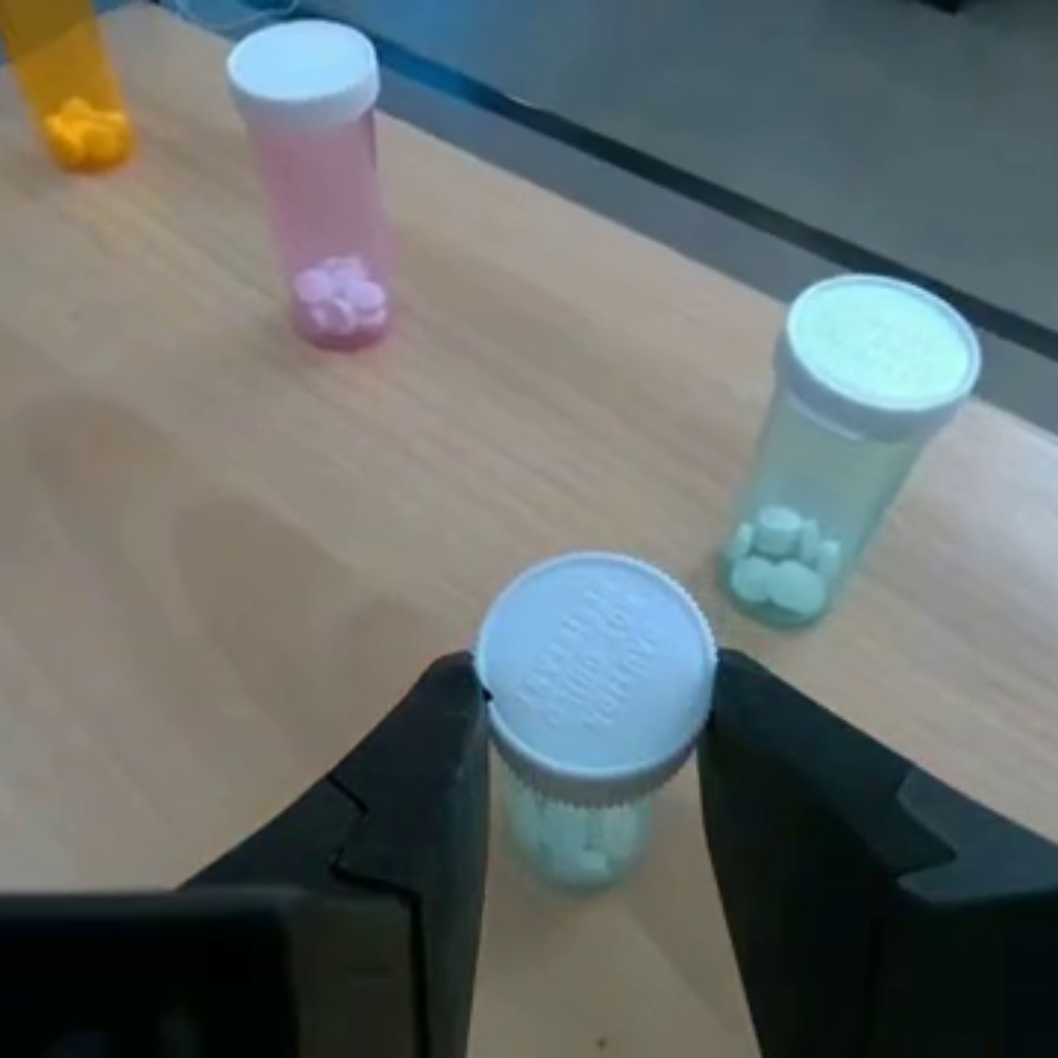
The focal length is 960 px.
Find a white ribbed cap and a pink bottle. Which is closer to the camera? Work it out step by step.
White ribbed cap: at (877, 351), depth ≈ 12.9 cm
Pink bottle: at (301, 69), depth ≈ 16.7 cm
Comparison: 12.9 < 16.7
Closer: white ribbed cap
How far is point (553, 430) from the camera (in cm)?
20.1
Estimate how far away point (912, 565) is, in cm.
18.2
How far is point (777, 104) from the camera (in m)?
2.030
